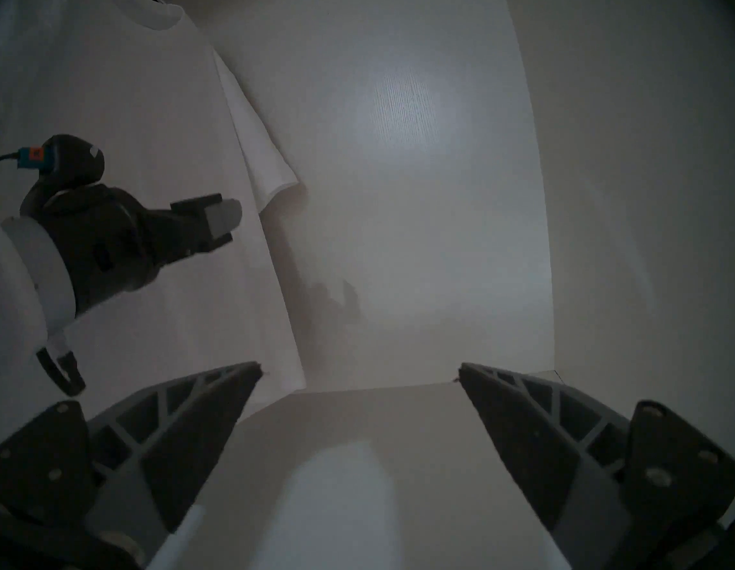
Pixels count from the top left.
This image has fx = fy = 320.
Prompt: Along the viewing direction, how far away is pixel <211, 313>?
Response: ~17.6 inches.

Prompt: So how far away from us is pixel <399, 413> in this picture?
Response: ~23.4 inches.

Prompt: Now find how far pixel <211, 313> is from pixel <625, 233>.
Response: ~21.5 inches.

